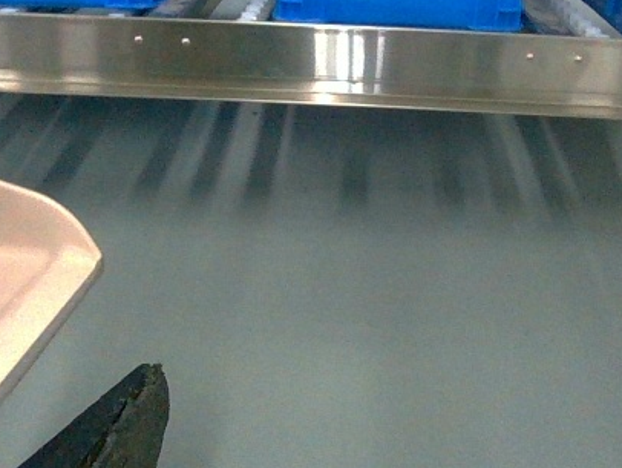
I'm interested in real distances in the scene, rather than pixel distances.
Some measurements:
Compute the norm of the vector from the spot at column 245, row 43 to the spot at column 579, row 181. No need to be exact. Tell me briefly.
25 inches or so.

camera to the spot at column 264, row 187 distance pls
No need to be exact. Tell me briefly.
Roughly 39 inches from the viewpoint.

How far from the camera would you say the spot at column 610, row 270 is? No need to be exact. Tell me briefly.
The spot at column 610, row 270 sits about 36 inches away.

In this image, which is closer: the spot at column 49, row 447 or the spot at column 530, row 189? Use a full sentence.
It looks like the spot at column 49, row 447 is nearer.

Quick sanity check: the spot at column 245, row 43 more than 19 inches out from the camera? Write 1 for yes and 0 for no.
1

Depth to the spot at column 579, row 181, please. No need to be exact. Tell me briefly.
Its depth is about 41 inches.

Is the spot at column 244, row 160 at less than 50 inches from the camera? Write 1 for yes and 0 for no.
1

